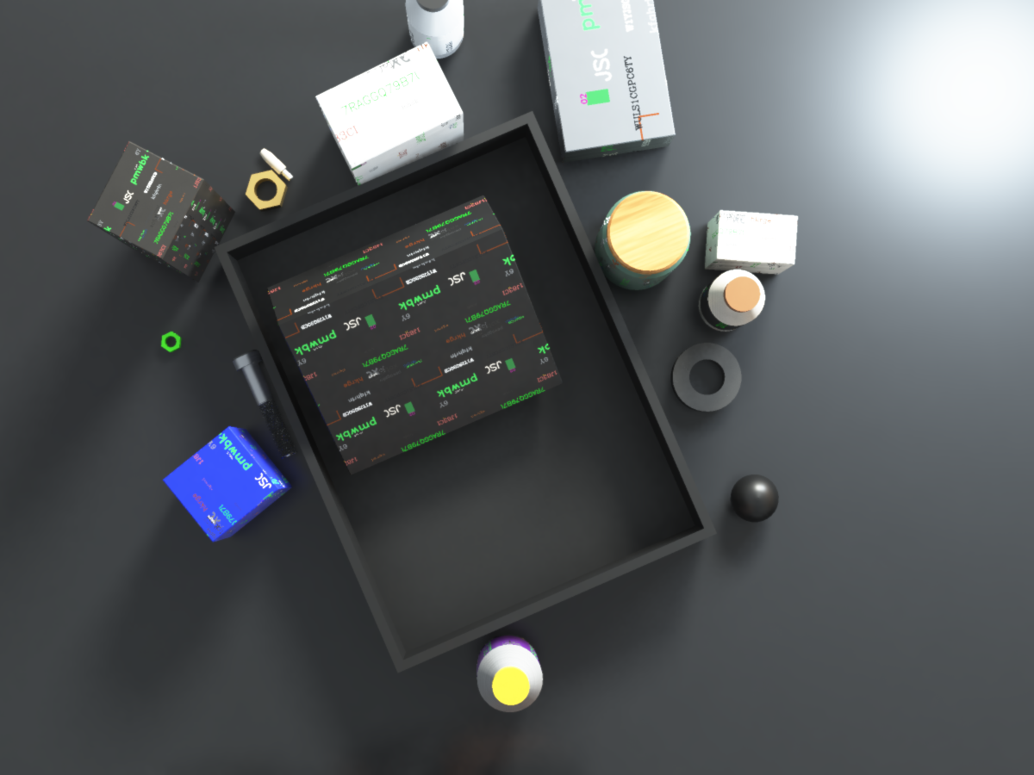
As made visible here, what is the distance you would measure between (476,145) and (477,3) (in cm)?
16.0

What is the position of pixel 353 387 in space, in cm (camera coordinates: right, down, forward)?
(-13.8, 0.0, 168.1)

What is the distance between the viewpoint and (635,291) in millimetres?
1795

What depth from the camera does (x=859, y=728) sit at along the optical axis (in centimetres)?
178.5

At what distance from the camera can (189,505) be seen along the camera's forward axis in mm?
1658

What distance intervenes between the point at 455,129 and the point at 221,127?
9.36 inches

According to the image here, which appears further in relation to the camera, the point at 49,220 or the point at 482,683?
the point at 49,220

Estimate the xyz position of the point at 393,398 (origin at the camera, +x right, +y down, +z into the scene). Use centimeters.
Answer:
(-10.6, 0.9, 169.6)

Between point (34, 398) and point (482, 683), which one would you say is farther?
point (34, 398)

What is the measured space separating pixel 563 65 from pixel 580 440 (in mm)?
334

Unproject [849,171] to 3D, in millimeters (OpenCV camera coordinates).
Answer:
(302, -196, 1803)

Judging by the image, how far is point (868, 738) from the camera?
1784 mm

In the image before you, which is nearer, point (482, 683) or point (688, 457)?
point (482, 683)

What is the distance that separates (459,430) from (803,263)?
0.35 meters

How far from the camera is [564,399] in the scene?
1.79 meters

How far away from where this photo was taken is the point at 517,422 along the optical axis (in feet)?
5.86

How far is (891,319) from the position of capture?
179.9 centimetres

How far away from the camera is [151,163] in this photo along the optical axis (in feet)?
5.19

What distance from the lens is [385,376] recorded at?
1.68 m

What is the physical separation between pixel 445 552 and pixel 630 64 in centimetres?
46.3

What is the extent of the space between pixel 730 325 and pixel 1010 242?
0.28m
